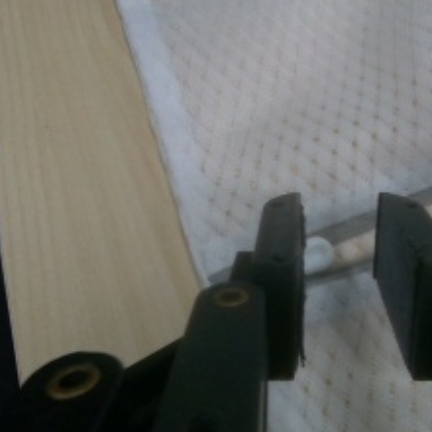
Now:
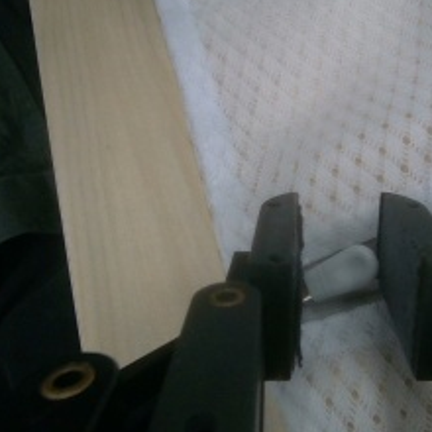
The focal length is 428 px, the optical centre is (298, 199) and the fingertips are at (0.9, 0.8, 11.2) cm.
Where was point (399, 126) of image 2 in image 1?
[348, 132]
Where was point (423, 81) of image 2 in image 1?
[367, 95]
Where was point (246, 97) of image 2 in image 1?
[209, 98]
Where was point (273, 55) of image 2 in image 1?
[235, 62]
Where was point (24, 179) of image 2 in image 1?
out of view
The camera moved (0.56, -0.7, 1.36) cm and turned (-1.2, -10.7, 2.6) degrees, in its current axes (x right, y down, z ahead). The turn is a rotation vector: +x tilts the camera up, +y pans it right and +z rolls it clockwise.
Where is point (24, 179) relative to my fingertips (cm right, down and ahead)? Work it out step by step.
Match in image 1: out of view, so can't triangulate
Depth by eye ≈ 21.2 cm
Right of the camera = (x − centre x) × depth / focal length = (24 − 298) × 21.2 / 428 = -13.6 cm
Down from the camera = (y − centre y) × depth / focal length = (179 − 199) × 21.2 / 428 = -1.0 cm
From the fingertips = (right, down, depth) − fingertips = (-13.6, -1.0, 21.2) − (0.9, 0.8, 11.2) = (-14.5, -1.8, 10.0) cm
Between the fingers? no
